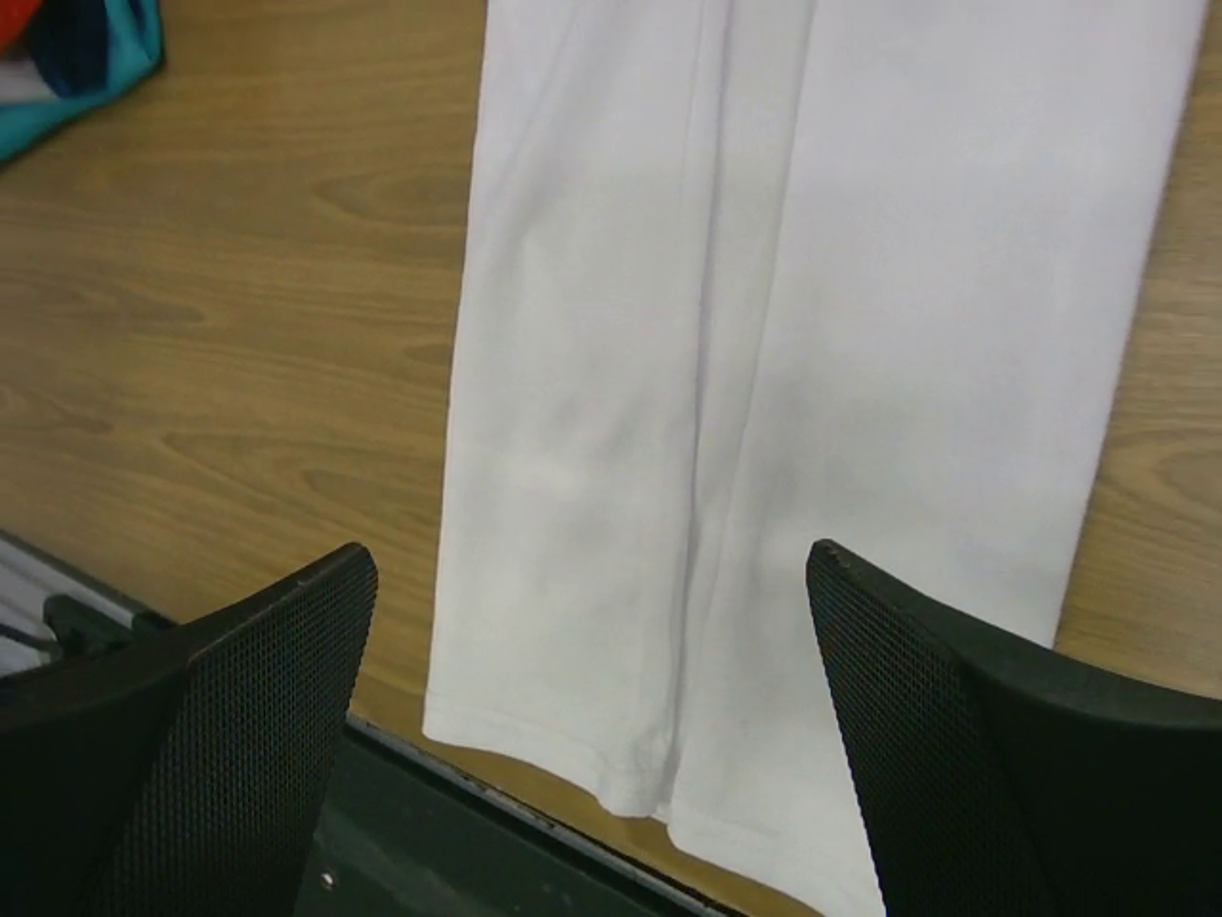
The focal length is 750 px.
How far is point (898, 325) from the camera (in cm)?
22.9
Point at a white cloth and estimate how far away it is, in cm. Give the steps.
Position in the image: (799, 285)
Edge pixels: (450, 402), (1093, 466)
Size in pixels = sqrt((1093 - 450)**2 + (466 - 402)**2) = 646 px
True size ~ 22.6 cm
Depth = focal length * true size / size in pixels = 750 * 22.6 / 646 = 26.2 cm
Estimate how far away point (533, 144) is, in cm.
27.9
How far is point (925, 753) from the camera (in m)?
0.094
